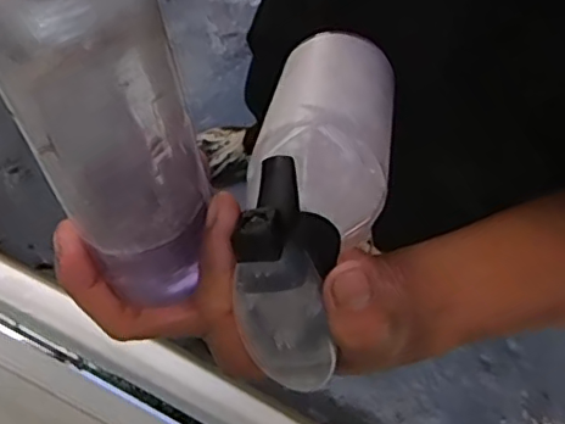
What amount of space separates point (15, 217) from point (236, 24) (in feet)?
2.10

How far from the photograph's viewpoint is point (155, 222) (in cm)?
24.7

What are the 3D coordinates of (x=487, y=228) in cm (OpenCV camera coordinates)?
(11.4, 0.9, 37.2)

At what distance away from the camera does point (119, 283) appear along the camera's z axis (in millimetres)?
273

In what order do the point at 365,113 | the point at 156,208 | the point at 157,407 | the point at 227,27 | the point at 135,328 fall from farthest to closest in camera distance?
the point at 227,27 > the point at 157,407 > the point at 365,113 > the point at 135,328 > the point at 156,208

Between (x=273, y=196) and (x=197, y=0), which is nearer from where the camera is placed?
(x=273, y=196)

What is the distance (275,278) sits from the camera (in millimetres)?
247

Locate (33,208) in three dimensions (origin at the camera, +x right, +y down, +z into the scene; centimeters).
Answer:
(-53.2, -0.7, 147.6)

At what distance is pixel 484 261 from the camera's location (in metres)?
0.36

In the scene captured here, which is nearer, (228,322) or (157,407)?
(228,322)

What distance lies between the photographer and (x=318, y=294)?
251mm

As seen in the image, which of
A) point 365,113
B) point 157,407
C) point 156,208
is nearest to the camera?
point 156,208

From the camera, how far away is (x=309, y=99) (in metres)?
0.35

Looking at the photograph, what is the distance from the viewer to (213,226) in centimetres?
24.3

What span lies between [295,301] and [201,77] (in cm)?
130.5

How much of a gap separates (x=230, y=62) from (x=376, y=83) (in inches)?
46.49

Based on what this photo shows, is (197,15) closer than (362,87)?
No

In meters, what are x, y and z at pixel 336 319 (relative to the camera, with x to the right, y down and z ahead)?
(0.020, 0.041, 0.256)

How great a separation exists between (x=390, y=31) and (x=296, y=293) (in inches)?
8.65

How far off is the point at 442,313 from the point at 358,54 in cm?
15.3

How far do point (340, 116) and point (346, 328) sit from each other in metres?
0.12

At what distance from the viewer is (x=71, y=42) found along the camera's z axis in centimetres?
18.0

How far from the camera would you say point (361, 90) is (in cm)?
35.4
